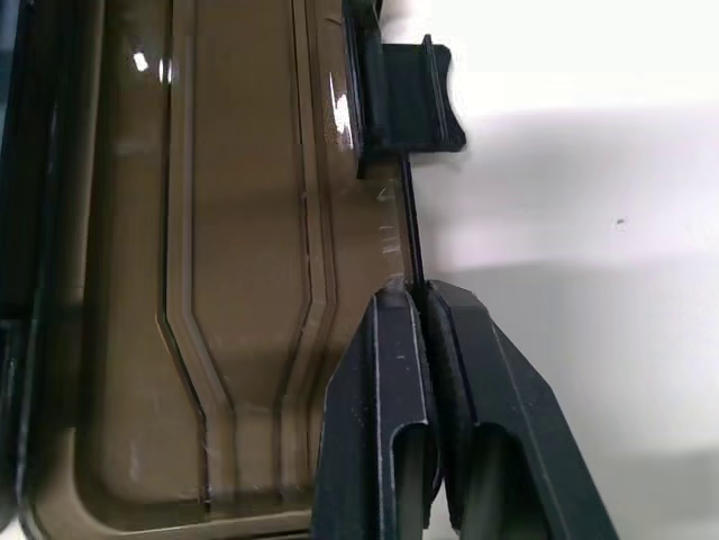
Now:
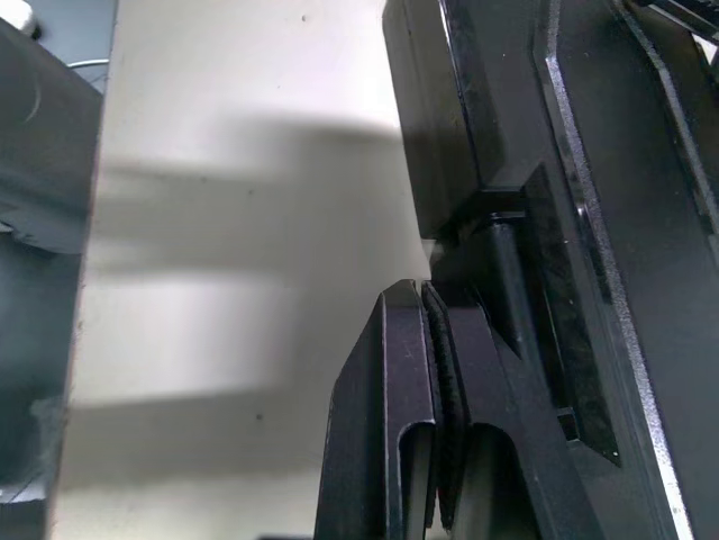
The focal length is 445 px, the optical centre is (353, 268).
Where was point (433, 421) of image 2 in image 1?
on the gripper
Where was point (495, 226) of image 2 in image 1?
moved
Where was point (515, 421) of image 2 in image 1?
on the gripper
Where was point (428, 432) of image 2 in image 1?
on the gripper
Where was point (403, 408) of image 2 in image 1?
on the gripper
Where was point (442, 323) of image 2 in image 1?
on the gripper
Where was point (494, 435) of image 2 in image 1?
on the gripper
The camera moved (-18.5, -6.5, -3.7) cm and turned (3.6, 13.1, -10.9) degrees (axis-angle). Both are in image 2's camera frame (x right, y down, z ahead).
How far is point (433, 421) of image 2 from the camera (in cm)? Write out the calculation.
Same point in image 1: it moves with the camera, so can't triangulate
Depth ≈ 6.1 cm
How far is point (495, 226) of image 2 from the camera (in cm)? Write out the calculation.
Same point in image 1: it moved, so can't triangulate
Depth ≈ 8.4 cm
